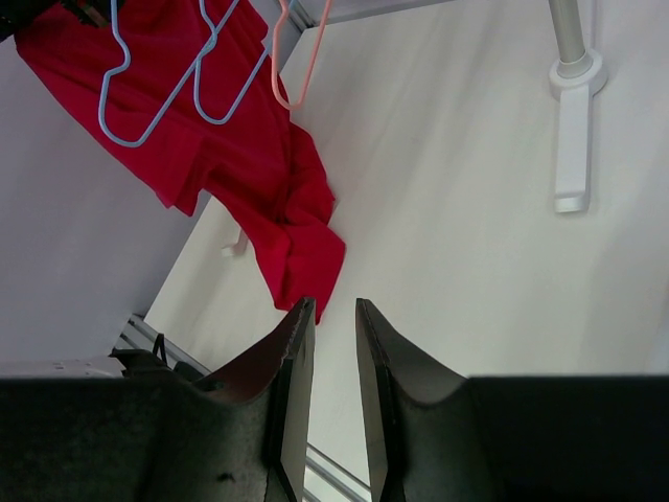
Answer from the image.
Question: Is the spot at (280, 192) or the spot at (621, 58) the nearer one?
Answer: spot at (621, 58)

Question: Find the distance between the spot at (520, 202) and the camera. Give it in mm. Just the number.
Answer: 463

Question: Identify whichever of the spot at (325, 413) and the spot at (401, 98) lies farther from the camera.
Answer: spot at (401, 98)

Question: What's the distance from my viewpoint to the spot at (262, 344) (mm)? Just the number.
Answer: 101

